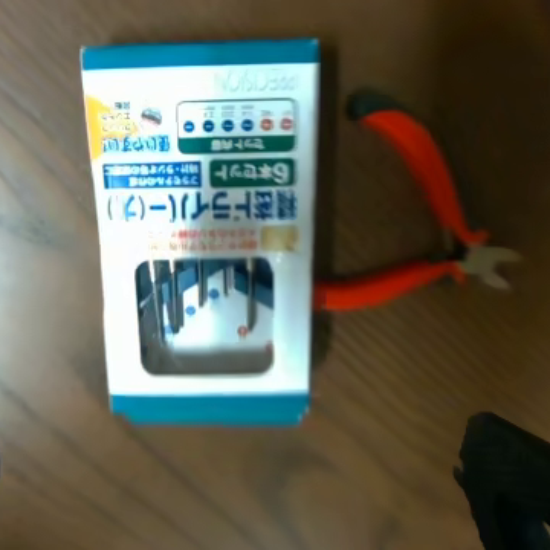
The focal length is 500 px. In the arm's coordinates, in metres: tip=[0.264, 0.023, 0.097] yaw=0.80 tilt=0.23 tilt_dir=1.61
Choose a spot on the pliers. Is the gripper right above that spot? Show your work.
Pliers: pixel (361, 292)
Spot straight below the gripper: (181, 308)
Error right in the image ~ 0.076 m
Error up in the image ~ -0.003 m
Image right, in the arm's axes = (cos(yaw), sin(yaw)) = (cos(0.80), sin(0.80)) = (0.697, 0.717)
Image up, in the arm's axes = (-sin(yaw), cos(yaw)) = (-0.717, 0.697)
Move = error right * image right + error up * image up = 0.076 * (0.697, 0.717) + (-0.003) * (-0.717, 0.697) = (0.055, 0.052) m
Goal = tip + move = (0.264, 0.023) + (0.055, 0.052) = (0.319, 0.075) m
Distance to move = sqrt(0.055**2 + 0.052**2) = 0.076 m
Lined up (within 0.02 m)? 0.076 >= 0.02, so no
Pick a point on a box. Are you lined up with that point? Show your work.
Box: pixel (200, 107)
Spot straight below the gripper: (181, 308)
Error right in the image ~ 0.007 m
Error up in the image ~ 0.068 m
Image right, in the arm's axes = (cos(yaw), sin(yaw)) = (cos(0.80), sin(0.80)) = (0.697, 0.717)
Image up, in the arm's axes = (-sin(yaw), cos(yaw)) = (-0.717, 0.697)
Move = error right * image right + error up * image up = 0.007 * (0.697, 0.717) + 0.068 * (-0.717, 0.697) = (-0.044, 0.052) m
Goal = tip + move = (0.264, 0.023) + (-0.044, 0.052) = (0.220, 0.075) m
Distance to move = sqrt((-0.044)**2 + 0.052**2) = 0.068 m
Lined up (within 0.02 m)? 0.068 >= 0.02, so no
